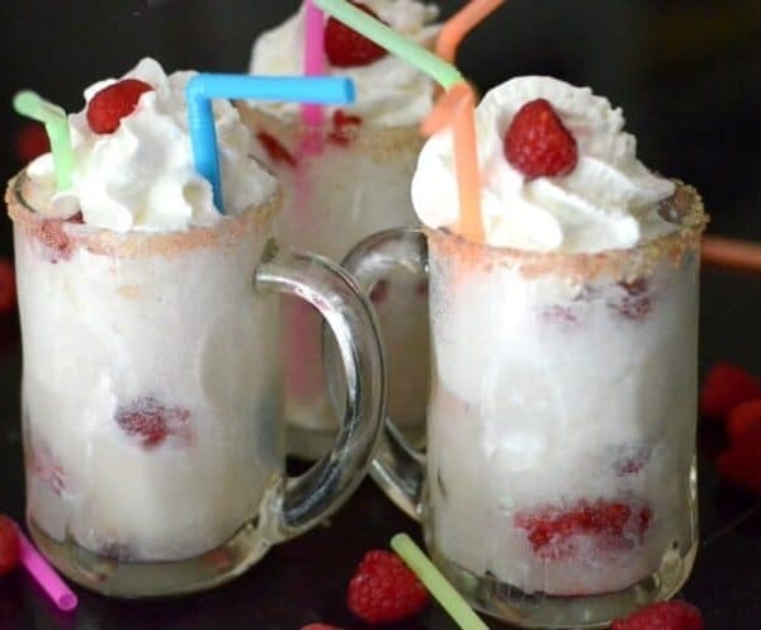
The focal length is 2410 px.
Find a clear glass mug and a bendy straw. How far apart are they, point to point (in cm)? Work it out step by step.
Clear glass mug: pixel (174, 397), depth: about 66.9 cm
Bendy straw: pixel (247, 90), depth: about 64.2 cm
Gap across the image: about 8.5 cm
Depth gap = 66.9 - 64.2 = 2.7 cm
Total distance = sqrt(gap across the image^2 + depth gap^2) = sqrt(8.5^2 + 2.7^2) = 8.9 cm
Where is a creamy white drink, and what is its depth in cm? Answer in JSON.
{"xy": [561, 366], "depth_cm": 64.1}
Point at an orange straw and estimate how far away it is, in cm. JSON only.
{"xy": [463, 152], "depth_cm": 63.2}
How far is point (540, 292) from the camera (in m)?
0.633
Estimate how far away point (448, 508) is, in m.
0.680
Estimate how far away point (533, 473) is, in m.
0.656
